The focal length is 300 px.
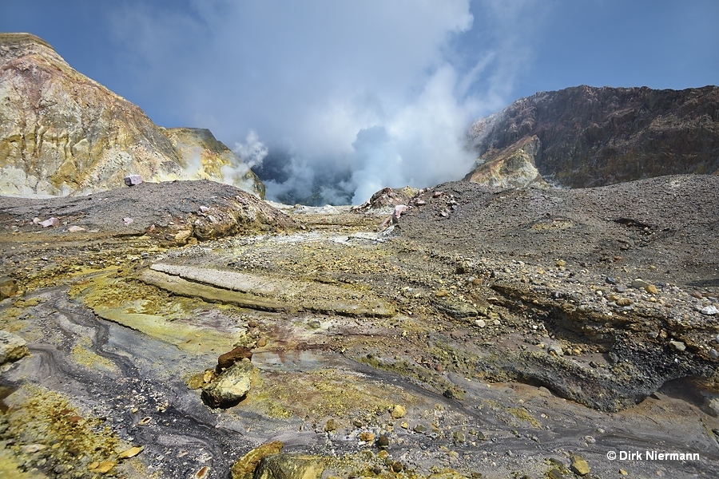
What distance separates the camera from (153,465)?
2814 mm

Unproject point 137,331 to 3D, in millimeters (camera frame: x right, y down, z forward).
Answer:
(-3860, 1606, 5254)

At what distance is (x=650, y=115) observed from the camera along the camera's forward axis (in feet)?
145

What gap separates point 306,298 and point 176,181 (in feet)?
48.3

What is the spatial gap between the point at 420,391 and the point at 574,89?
71246mm

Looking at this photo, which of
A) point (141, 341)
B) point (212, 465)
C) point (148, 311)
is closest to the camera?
point (212, 465)

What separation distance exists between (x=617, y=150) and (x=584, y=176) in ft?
17.6

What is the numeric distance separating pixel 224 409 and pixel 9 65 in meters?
41.7

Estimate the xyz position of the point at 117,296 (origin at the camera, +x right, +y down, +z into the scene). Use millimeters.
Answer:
(-5329, 1255, 6633)

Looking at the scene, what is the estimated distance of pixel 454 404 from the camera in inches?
146

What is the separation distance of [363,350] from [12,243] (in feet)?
39.4

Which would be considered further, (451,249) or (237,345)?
(451,249)

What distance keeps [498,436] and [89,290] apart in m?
8.66

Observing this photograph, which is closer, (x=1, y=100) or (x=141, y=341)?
(x=141, y=341)

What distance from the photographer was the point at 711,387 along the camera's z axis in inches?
139

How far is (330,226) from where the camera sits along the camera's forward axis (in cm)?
2056

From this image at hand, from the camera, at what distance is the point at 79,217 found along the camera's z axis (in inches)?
464

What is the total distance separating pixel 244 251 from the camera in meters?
10.2

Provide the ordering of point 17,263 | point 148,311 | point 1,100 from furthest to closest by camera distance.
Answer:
point 1,100 > point 17,263 > point 148,311

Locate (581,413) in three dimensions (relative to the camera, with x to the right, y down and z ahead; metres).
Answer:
(2.65, 2.07, 3.60)

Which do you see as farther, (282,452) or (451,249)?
(451,249)

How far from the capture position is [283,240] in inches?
488

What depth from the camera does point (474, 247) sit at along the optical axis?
377 inches
